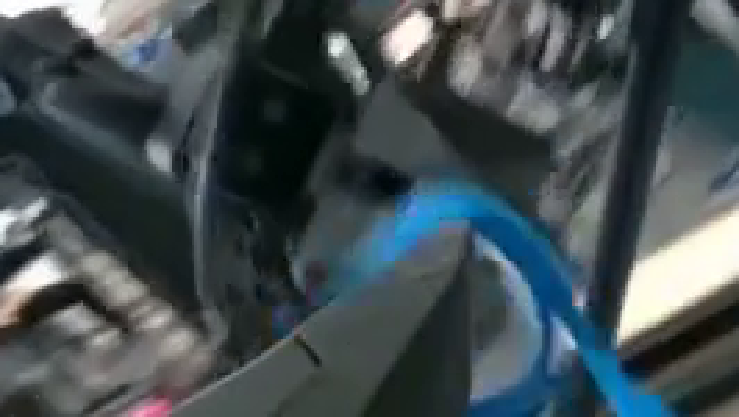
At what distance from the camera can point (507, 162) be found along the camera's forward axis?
0.892 feet

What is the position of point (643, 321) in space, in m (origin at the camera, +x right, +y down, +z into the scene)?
(0.175, 0.072, 0.566)

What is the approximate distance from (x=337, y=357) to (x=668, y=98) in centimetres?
36.7

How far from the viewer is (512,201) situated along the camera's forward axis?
0.859 ft

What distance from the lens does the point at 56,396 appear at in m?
3.821

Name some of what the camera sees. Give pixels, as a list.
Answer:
- blue strip (593, 354)

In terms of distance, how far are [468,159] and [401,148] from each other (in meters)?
0.021

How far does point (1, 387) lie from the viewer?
373.0 centimetres

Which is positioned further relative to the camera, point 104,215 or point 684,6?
point 104,215

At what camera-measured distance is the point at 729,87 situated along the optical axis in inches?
85.09

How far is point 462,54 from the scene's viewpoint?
299 millimetres

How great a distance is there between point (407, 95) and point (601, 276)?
220 mm

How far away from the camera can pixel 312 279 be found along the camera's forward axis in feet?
0.952

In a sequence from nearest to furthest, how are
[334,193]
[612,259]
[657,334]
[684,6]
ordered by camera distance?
1. [334,193]
2. [684,6]
3. [612,259]
4. [657,334]

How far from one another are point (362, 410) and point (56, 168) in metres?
0.461

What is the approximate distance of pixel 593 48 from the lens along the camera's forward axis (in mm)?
309

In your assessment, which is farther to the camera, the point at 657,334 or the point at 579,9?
the point at 657,334

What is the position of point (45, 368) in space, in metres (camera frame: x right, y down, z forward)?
(-1.217, 0.599, 3.837)
